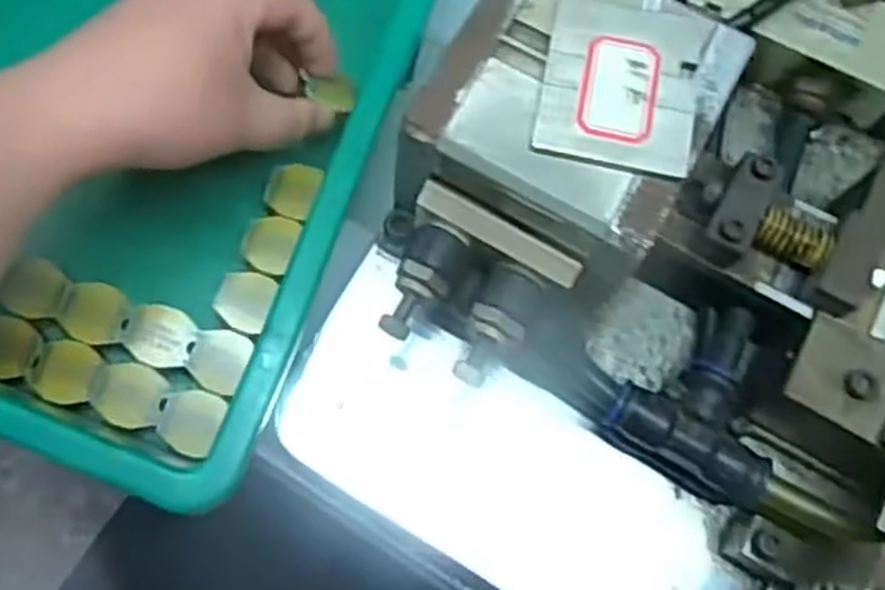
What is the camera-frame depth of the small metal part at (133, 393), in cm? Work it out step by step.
Edge pixels: (89, 396), (166, 396)
Real size parallel to the image plane ≈ 3.2 cm
Apparent size = 166 - 89 = 77 px
Focal length ≈ 900 px
Distance = focal length * real size / apparent size = 900 * 3.2 / 77 = 37.4 cm
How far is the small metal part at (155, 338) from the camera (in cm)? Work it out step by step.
Edge pixels: (126, 322), (190, 349)
Real size parallel to the image plane ≈ 3.0 cm
Apparent size = sqrt((190 - 126)^2 + (349 - 322)^2) = 69 px
Distance = focal length * real size / apparent size = 900 * 3.0 / 69 = 39.1 cm
